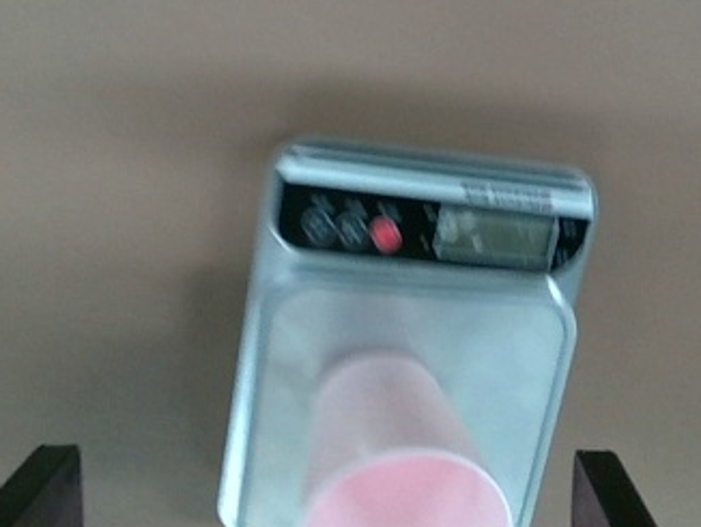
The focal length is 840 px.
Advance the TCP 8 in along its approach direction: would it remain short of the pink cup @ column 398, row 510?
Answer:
no
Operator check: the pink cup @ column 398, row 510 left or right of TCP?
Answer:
From the hand's current position, the pink cup @ column 398, row 510 is to the right.
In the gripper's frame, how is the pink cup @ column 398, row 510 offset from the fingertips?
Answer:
In the end effector's own frame, reaching the pink cup @ column 398, row 510 takes a move of 0.6 in to the right, 2.8 in down and 4.6 in forward.
